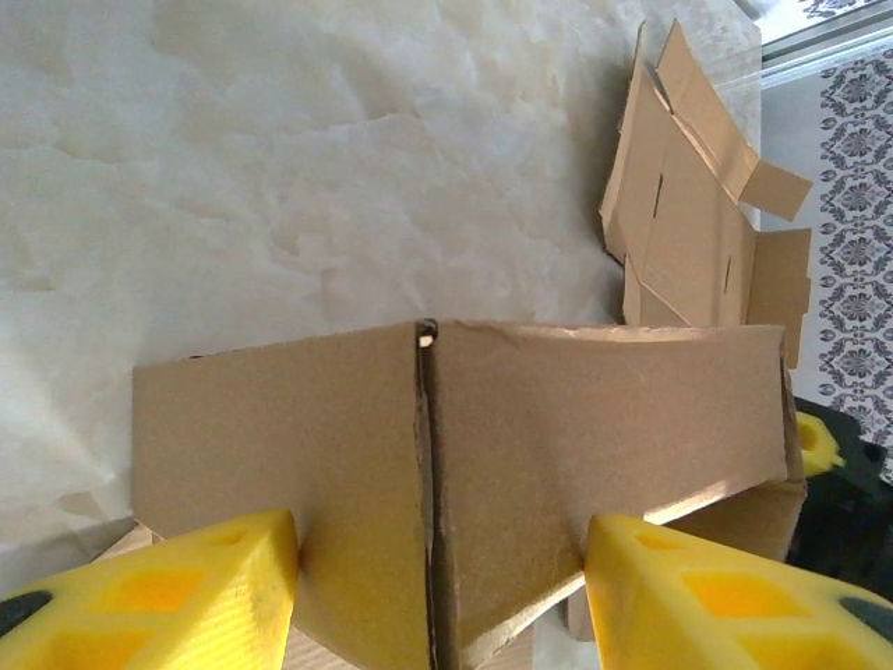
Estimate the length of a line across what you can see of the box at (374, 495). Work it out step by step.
Real span ≈ 21.8 cm
Edges: (133, 495), (803, 495)
Apparent span = 803 - 133 = 670 px
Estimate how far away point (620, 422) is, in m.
0.108
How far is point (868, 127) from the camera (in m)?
0.585
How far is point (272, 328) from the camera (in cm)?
21.7
